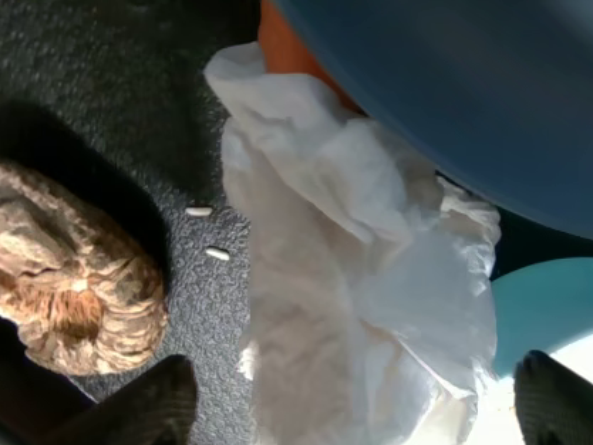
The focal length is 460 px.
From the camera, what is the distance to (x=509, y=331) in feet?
0.342

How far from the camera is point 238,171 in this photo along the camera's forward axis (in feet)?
0.246

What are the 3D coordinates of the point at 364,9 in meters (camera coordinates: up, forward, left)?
(0.038, 0.081, -0.012)

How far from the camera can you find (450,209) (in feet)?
0.298

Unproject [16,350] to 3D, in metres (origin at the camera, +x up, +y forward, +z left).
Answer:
(-0.036, 0.141, 0.078)

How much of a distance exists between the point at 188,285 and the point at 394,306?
0.073 metres

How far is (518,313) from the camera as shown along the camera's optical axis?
0.357ft

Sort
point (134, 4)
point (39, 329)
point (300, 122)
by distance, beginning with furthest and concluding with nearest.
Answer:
point (39, 329) → point (134, 4) → point (300, 122)

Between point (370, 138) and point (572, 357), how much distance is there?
64 mm

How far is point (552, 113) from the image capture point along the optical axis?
0.096 metres

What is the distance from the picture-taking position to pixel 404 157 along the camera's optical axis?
0.076 metres

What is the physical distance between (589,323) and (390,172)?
5.8cm

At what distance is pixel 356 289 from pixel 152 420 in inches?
1.71

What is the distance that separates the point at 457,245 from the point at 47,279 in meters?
0.088

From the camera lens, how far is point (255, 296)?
0.079 meters

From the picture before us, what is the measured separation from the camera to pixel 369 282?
0.078 m

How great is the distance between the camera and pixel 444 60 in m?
0.091

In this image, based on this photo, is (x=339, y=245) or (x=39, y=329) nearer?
(x=339, y=245)

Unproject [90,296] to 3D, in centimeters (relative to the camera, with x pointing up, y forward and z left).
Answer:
(-1.8, 12.3, 5.1)

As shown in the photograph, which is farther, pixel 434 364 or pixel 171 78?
pixel 171 78

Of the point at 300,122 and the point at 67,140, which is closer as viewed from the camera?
the point at 300,122

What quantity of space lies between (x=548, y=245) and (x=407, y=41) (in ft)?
0.267

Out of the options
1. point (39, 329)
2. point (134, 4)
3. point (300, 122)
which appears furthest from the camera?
point (39, 329)
